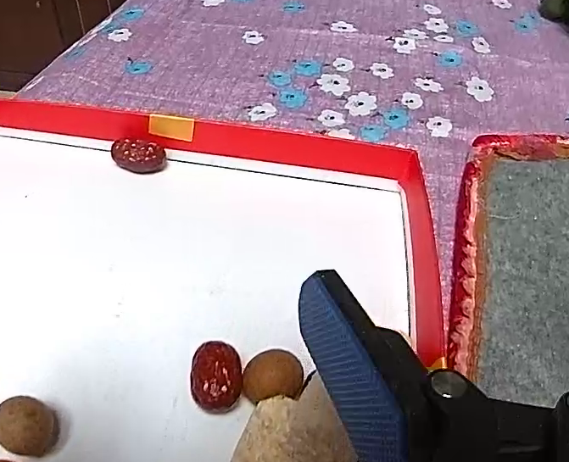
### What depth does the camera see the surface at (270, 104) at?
13.3 inches.

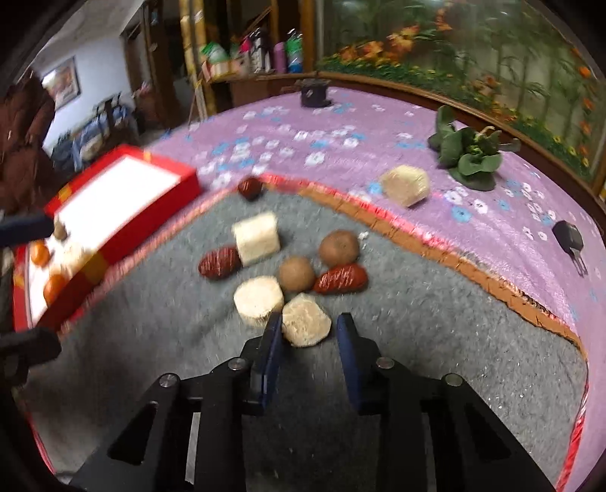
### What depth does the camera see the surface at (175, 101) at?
101.2 inches.

